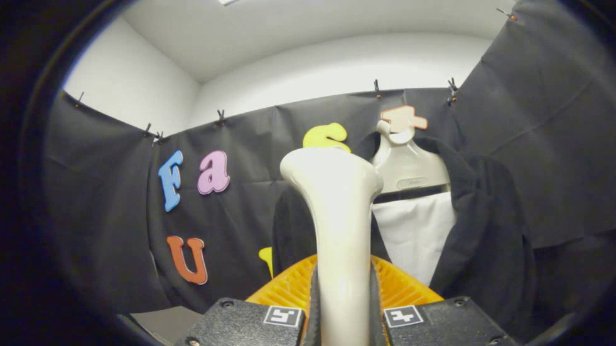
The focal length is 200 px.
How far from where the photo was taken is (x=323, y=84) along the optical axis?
3.570 ft

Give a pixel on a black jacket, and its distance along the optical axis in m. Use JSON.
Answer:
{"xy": [481, 227], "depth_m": 0.183}

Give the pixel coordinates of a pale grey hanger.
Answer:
(407, 167)

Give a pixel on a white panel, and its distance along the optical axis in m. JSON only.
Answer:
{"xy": [413, 236], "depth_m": 0.235}

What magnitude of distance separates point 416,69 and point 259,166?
41.15 inches

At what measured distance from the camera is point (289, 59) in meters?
1.304

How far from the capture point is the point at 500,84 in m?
0.352

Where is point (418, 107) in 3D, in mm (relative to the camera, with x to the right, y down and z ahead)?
(482, -347, 766)

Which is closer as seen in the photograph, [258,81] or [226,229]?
[226,229]

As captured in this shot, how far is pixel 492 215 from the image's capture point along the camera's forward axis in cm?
18.9

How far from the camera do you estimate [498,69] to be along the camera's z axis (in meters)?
0.330

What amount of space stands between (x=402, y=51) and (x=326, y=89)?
0.619 metres

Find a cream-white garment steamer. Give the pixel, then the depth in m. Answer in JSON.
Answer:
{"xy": [336, 220], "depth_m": 0.117}

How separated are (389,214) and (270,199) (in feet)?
1.944

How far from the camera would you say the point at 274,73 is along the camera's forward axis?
1.297 m

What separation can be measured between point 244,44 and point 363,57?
1006mm

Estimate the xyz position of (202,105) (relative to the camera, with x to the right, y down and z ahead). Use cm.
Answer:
(-93.8, -64.4, 146.8)

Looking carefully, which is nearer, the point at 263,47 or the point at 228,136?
the point at 228,136

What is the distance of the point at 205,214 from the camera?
830 millimetres

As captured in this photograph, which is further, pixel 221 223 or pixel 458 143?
pixel 221 223

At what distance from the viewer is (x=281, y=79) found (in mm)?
1240
